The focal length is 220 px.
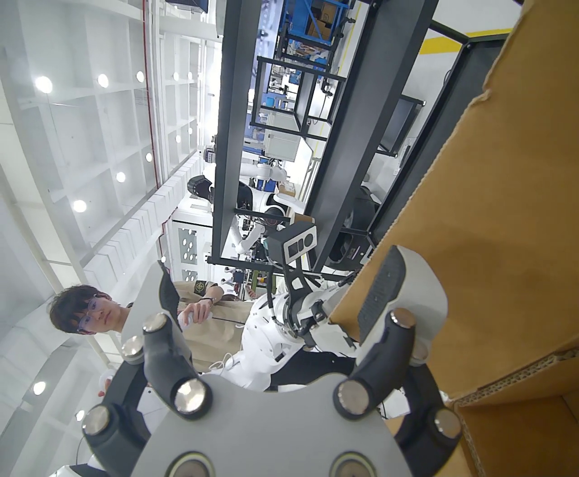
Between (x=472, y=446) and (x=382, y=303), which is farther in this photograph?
(x=472, y=446)

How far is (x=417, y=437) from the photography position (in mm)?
63

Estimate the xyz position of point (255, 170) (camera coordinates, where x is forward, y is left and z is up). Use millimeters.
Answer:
(1377, 181, 421)

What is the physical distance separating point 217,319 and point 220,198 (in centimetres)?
47.6

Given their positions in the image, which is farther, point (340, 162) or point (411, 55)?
point (340, 162)

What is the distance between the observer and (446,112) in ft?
2.241

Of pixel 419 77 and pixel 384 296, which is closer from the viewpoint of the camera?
pixel 384 296

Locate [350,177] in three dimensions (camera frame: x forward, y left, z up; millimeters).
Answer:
(568, -174, 156)

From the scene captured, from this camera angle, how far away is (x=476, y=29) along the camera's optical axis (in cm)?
91.3

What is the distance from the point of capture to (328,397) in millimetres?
61

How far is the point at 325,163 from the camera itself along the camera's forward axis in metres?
0.795

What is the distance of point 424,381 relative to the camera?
0.246ft

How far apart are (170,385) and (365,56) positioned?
81.4cm

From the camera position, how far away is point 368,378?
63 mm

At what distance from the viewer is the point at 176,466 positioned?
50 millimetres

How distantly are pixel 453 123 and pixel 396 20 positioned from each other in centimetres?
38.1

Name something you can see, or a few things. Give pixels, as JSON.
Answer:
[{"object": "cardboard", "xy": [474, 252]}]
